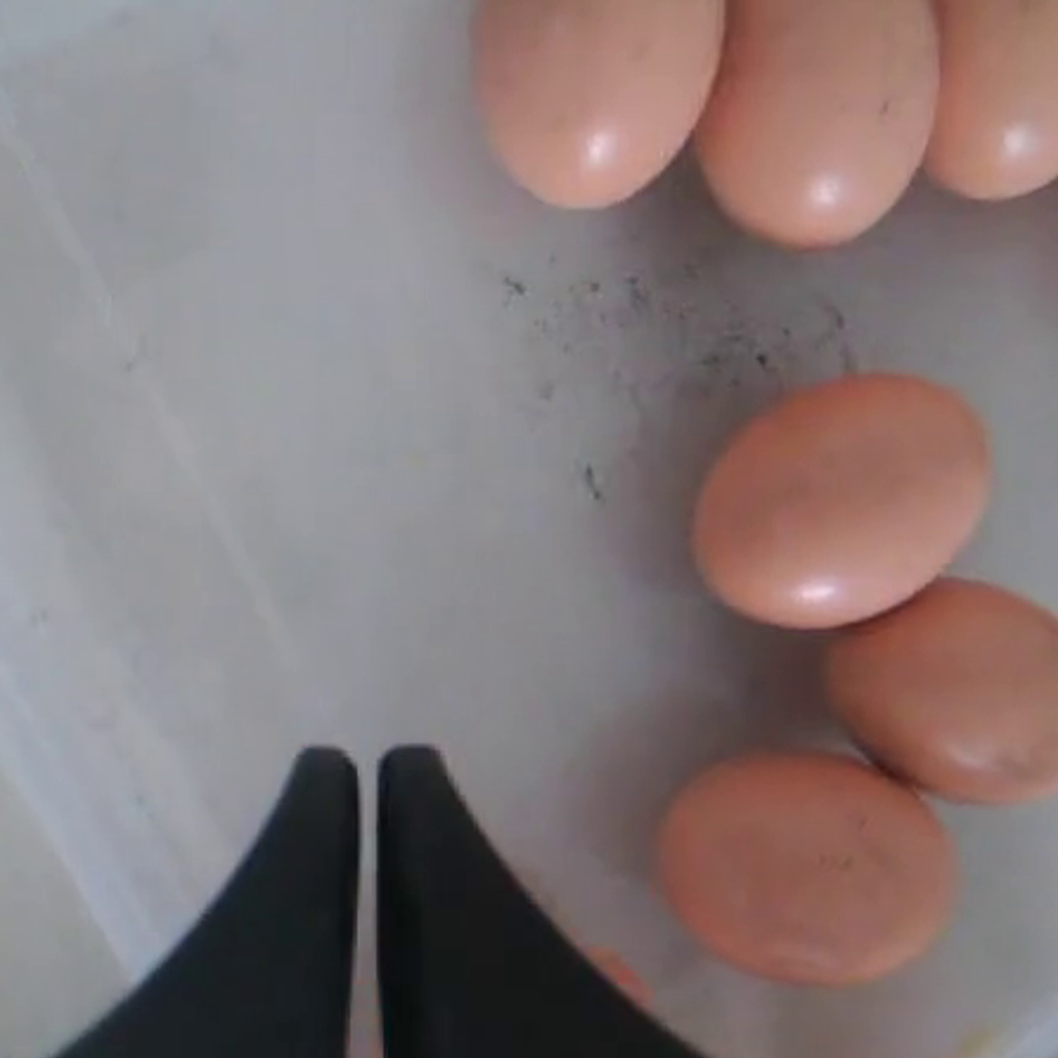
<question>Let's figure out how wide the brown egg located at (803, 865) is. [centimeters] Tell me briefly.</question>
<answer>5.5 cm or so.</answer>
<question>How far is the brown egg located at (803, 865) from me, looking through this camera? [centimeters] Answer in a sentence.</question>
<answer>It's 20.8 cm away.</answer>
